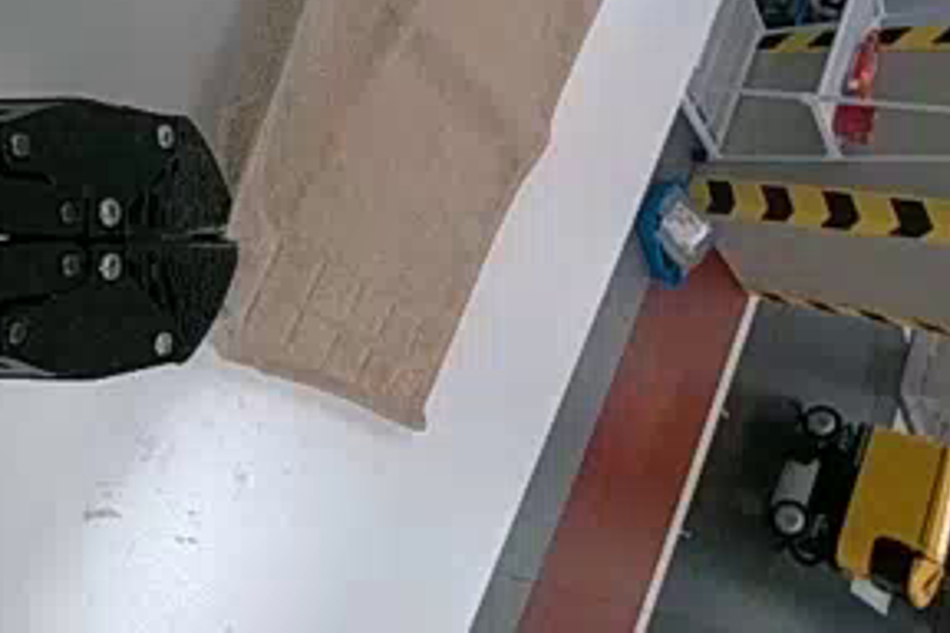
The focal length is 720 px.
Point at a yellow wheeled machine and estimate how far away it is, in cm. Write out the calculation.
Pixel: (865, 499)
Endpoints: (846, 571), (896, 431)
Span in the image = √((896 − 846)² + (571 − 431)²) = 149 px
Physical span ≈ 72.7 cm
Depth = focal length × physical span ÷ span in the image = 720 × 72.7 ÷ 149 = 351.3 cm
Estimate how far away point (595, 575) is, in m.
2.352
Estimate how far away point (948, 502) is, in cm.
341.8
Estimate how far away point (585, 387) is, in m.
2.134
